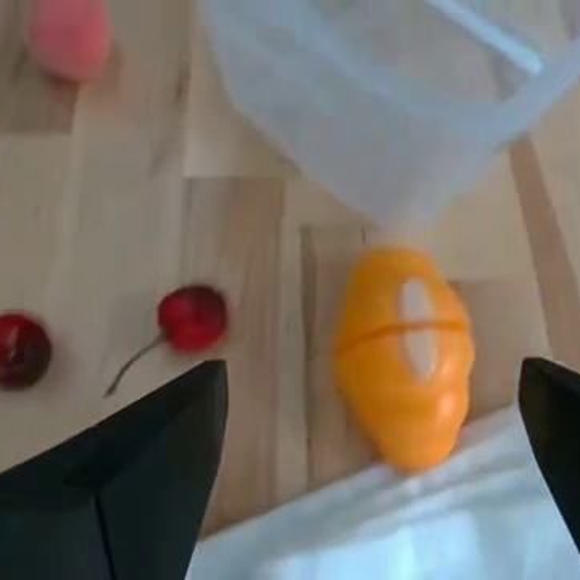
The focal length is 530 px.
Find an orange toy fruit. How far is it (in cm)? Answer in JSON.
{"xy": [405, 347], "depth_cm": 15.0}
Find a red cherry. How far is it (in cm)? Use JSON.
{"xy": [15, 345], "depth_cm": 15.4}
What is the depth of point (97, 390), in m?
0.169
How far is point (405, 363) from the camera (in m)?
0.149
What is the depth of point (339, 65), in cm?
12.1
